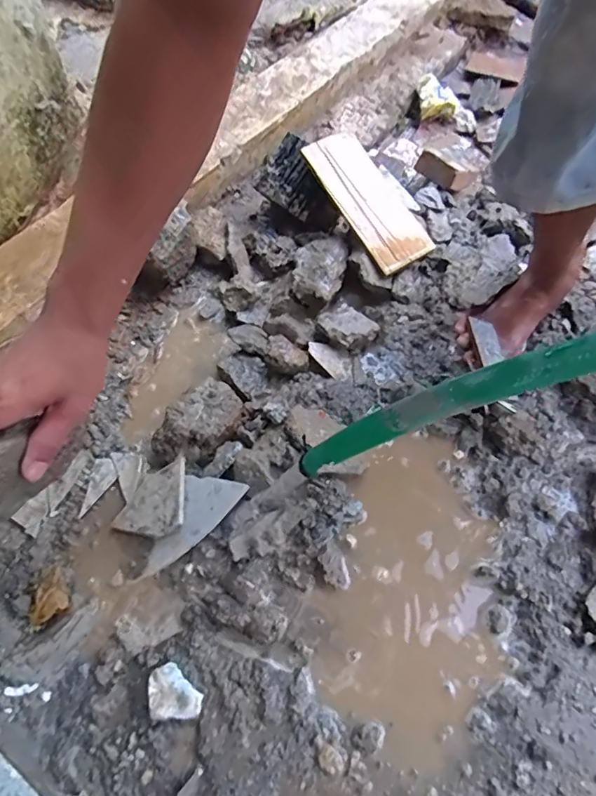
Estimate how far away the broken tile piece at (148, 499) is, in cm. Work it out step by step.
Edges: (182, 456), (130, 533)
True span ≈ 10.8 cm
Span in the image = √((182 - 130)² + (533 - 456)²) = 93 px
Focal length ≈ 500 px
Depth = focal length × true span / span in the image = 500 × 10.8 / 93 = 58.1 cm
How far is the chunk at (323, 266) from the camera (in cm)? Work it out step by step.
Edges: (325, 237), (325, 302)
True span ≈ 9.5 cm
Span in the image = 302 - 237 = 65 px
Depth = focal length × true span / span in the image = 500 × 9.5 / 65 = 73.1 cm
